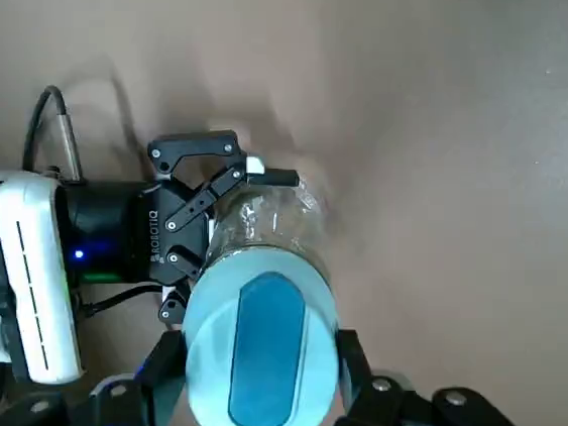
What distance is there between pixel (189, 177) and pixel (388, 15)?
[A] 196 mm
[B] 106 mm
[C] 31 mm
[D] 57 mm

A

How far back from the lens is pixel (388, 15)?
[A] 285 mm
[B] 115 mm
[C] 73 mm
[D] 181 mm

A

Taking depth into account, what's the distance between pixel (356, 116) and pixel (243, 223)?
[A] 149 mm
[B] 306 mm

A

